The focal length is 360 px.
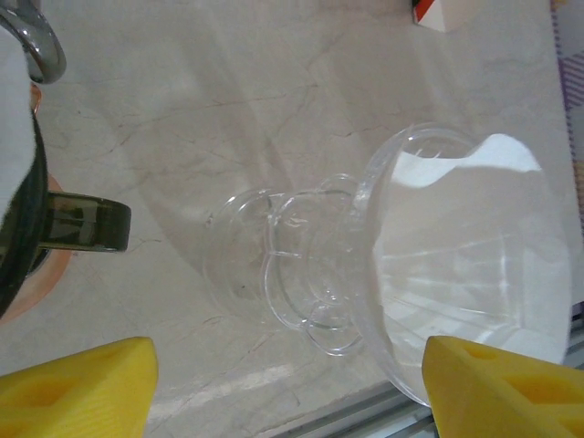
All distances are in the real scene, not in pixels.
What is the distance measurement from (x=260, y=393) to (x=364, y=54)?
1.070 ft

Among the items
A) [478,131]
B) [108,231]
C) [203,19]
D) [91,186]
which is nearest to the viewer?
[108,231]

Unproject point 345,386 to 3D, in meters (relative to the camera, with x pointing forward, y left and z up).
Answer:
(0.310, -0.051, -0.145)

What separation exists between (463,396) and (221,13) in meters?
0.305

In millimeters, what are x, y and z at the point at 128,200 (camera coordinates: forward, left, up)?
(239, 106, 13)

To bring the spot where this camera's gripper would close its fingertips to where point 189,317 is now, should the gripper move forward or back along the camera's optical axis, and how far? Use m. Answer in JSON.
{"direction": "forward", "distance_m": 0.159}

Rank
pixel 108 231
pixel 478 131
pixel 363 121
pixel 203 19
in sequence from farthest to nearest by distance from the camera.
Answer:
pixel 478 131 → pixel 363 121 → pixel 203 19 → pixel 108 231

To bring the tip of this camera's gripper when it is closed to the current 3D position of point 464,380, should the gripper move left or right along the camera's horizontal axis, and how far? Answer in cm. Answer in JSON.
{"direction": "right", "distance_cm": 3.6}

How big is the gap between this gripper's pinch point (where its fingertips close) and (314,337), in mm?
217

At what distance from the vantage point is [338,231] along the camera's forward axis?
0.321 m

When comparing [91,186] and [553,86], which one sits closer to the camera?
[91,186]

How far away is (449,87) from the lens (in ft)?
1.381

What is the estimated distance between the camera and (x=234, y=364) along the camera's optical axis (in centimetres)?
26.4

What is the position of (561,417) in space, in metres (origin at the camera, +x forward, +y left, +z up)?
(0.056, -0.043, -0.031)

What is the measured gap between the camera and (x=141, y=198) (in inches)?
9.57

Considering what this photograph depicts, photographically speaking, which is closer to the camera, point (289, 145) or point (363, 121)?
point (289, 145)

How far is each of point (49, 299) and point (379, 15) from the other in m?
0.390

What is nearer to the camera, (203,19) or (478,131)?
(203,19)

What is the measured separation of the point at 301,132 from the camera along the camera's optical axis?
1.022 ft

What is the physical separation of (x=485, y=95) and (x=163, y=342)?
470 mm

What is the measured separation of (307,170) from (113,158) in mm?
152

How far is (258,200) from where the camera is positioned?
0.939ft

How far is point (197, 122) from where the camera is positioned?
267mm

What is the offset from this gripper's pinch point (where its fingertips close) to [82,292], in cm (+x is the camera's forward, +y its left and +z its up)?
(12.8, 12.8, -1.0)

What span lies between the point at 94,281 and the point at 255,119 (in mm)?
167

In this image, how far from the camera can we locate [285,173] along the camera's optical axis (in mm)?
300

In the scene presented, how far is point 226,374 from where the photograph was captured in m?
0.260
